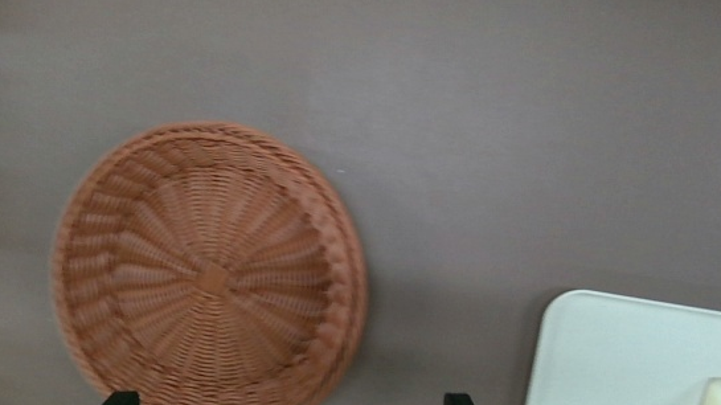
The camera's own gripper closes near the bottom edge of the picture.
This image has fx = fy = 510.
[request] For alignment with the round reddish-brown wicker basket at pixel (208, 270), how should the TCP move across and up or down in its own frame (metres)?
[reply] Left 0.108 m; down 0.038 m.
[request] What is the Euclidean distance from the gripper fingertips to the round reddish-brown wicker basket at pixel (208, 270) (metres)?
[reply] About 0.352 m.
